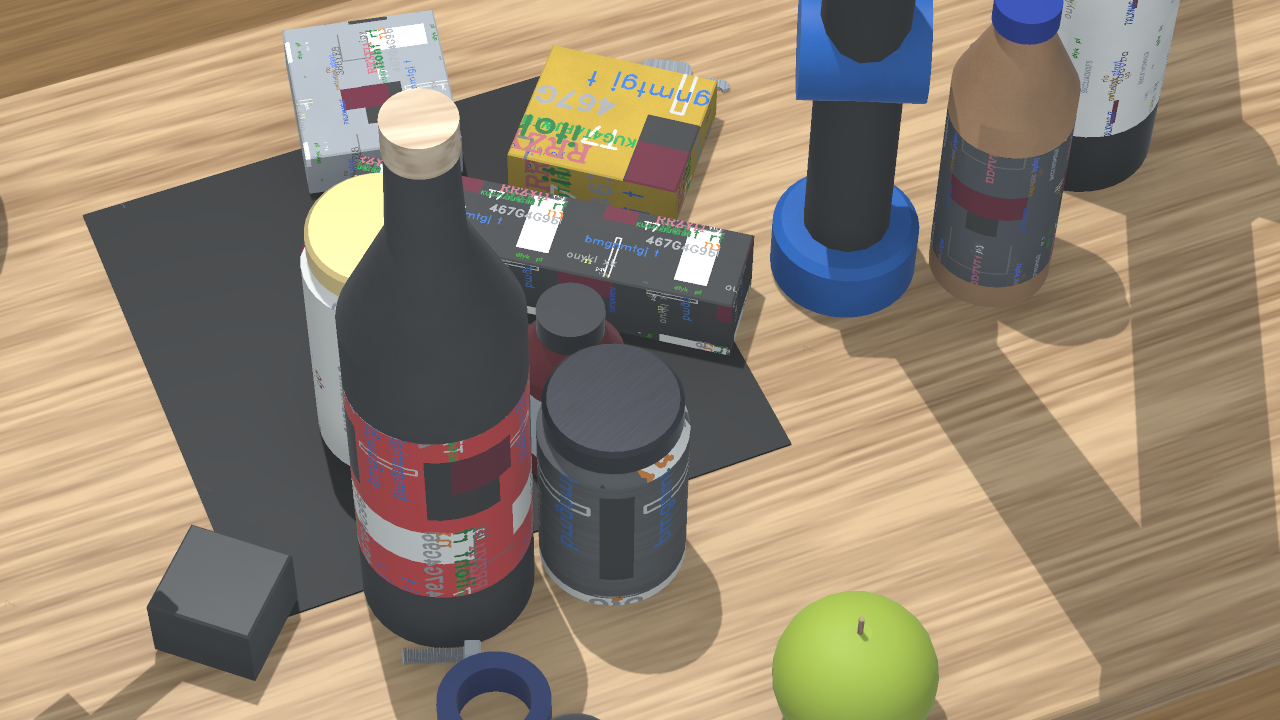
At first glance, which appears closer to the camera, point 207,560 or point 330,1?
point 207,560

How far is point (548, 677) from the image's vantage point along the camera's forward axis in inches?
54.42

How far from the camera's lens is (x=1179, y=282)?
1.52 meters

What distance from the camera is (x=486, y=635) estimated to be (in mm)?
1389

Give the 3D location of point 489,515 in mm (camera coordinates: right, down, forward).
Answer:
(-62, 64, 1321)

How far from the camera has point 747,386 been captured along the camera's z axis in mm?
1478

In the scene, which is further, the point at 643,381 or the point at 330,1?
the point at 330,1

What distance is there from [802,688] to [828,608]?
0.04m

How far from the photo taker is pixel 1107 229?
60.62 inches

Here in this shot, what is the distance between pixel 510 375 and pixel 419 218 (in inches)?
3.71

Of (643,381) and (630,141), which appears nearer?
(643,381)

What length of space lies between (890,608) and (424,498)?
7.90 inches

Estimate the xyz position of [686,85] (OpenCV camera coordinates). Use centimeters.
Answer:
(2.3, -13.4, 155.7)

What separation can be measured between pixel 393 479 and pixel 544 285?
21.2 centimetres

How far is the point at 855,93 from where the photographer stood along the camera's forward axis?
139.1 centimetres

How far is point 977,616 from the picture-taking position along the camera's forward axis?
1404 millimetres

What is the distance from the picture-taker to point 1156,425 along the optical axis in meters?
1.47
